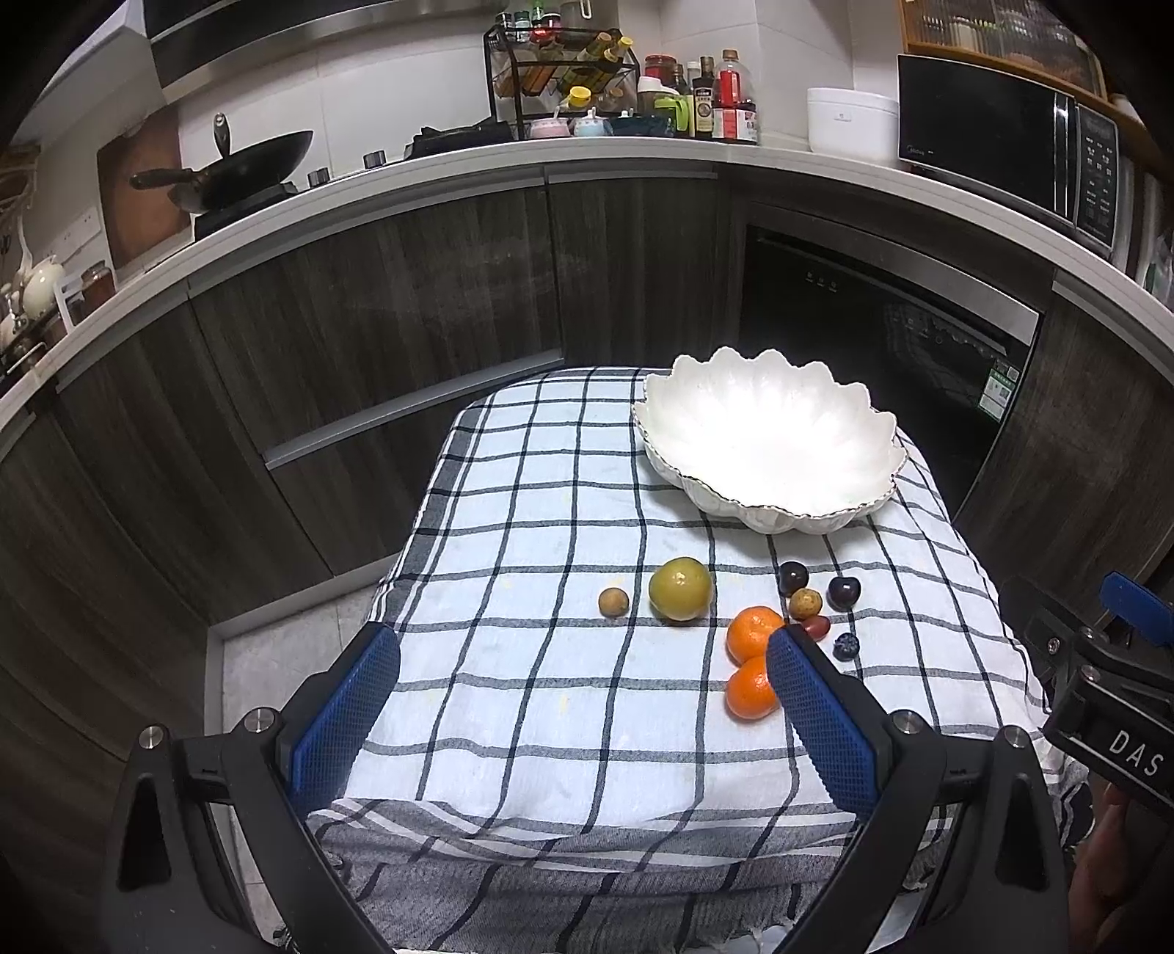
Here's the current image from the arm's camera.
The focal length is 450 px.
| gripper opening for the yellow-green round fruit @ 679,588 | 47 millimetres |
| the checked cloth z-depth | 248 millimetres |
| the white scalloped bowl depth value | 478 millimetres |
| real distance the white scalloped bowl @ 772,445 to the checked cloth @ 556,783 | 406 millimetres |
